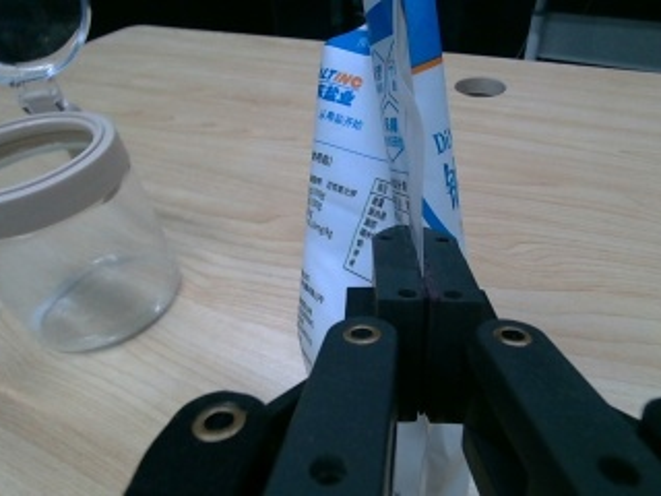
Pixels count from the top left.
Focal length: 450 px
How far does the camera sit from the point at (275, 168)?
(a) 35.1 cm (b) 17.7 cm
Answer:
a
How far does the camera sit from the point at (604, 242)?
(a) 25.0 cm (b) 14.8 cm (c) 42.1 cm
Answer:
a
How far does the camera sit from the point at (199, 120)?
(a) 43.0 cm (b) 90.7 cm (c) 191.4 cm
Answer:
a
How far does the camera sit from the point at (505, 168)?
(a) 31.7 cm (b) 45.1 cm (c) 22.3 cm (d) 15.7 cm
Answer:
a
